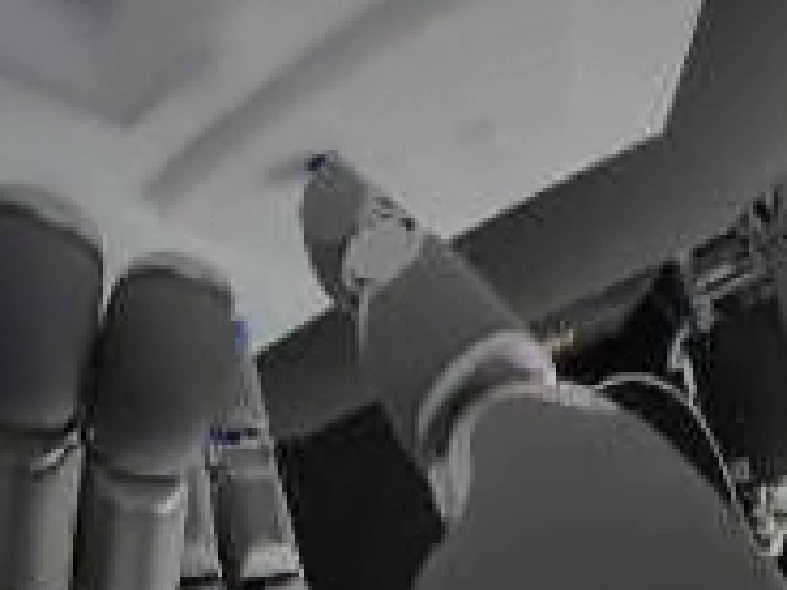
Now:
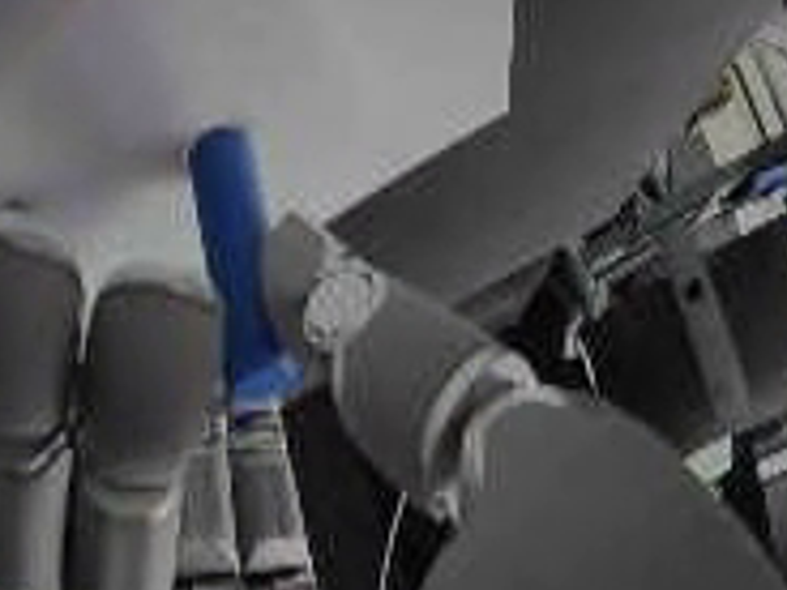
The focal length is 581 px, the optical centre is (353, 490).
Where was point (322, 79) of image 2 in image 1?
[540, 93]
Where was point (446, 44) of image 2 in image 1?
[629, 75]
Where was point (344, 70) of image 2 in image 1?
[556, 88]
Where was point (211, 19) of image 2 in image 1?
[489, 41]
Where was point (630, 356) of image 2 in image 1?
[733, 374]
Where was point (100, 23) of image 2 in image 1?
[424, 32]
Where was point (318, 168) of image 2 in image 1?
[514, 163]
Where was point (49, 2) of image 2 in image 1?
[399, 11]
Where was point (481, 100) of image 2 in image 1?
[643, 119]
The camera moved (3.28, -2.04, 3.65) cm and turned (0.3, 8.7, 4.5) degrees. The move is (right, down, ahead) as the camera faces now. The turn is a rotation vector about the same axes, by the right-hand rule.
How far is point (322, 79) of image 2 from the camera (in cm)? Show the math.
Same point in image 1: (540, 93)
Lens distortion: too large to triangulate
Depth by eye ≈ 12.8 cm
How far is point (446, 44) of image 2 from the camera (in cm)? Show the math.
Same point in image 1: (629, 75)
Lens distortion: too large to triangulate
Depth by eye ≈ 13.8 cm
